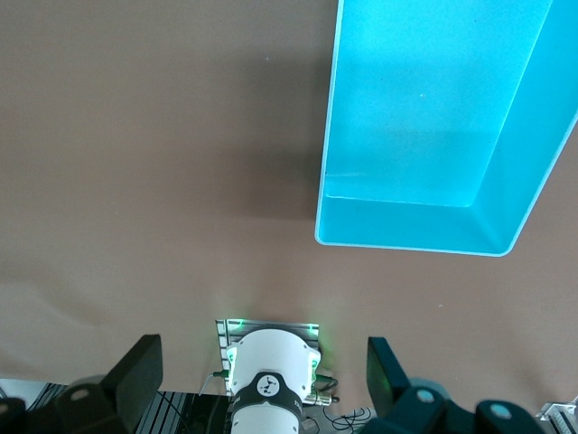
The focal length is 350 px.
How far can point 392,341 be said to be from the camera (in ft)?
2.202

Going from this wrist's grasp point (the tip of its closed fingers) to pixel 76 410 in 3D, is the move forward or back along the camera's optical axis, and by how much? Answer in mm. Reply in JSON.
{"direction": "back", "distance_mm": 66}

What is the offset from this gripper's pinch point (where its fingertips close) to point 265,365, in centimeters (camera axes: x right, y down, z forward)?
(-3.4, 19.9, 44.8)

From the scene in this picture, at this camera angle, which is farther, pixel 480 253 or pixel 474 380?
pixel 474 380

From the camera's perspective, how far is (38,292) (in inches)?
25.64

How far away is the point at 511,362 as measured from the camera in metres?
0.687

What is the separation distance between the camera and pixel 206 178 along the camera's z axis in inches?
19.66

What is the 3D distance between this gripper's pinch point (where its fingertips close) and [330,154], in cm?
34.4

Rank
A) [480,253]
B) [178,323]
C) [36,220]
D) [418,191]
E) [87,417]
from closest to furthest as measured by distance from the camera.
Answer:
1. [87,417]
2. [480,253]
3. [418,191]
4. [36,220]
5. [178,323]

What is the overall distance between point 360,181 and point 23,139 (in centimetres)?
47.3

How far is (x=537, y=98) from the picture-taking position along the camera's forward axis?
0.377m

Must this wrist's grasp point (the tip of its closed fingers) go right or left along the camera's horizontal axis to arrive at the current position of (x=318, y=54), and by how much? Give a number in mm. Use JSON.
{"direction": "right", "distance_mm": 42}

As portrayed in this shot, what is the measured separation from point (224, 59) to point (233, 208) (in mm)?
207

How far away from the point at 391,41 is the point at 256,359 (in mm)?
538

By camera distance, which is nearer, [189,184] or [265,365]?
[189,184]

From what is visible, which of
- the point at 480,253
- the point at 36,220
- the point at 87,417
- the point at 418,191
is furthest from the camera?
the point at 36,220

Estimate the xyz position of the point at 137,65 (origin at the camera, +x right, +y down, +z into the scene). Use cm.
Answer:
(-18.7, -18.6, 42.1)

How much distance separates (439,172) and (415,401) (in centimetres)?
42.3

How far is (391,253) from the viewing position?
55.6 centimetres

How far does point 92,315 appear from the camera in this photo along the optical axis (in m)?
0.677

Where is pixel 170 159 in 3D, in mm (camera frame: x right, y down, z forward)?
(-169, -82, 486)

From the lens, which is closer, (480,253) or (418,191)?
(480,253)

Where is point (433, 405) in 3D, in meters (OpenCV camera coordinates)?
(0.041, 0.054, 0.100)

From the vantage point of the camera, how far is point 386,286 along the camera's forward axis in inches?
23.39

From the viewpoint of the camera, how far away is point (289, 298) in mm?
623

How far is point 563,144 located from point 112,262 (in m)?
0.650

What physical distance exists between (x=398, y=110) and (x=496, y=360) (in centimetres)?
55.8
